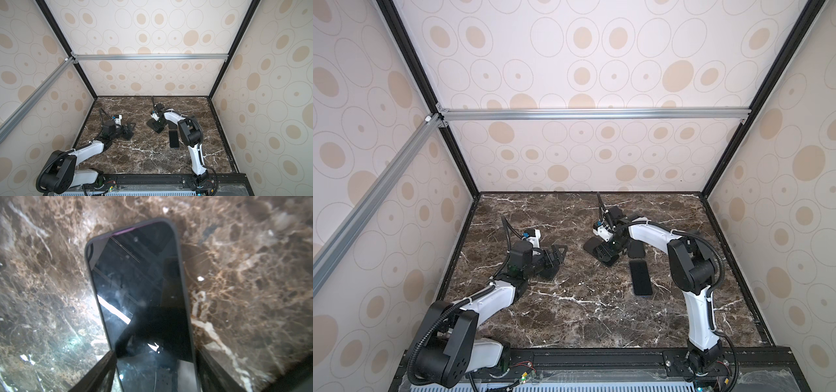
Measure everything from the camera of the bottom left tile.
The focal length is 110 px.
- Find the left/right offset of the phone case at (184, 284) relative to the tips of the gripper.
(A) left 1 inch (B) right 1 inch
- B
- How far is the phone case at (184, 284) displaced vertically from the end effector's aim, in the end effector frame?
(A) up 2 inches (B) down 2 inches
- A
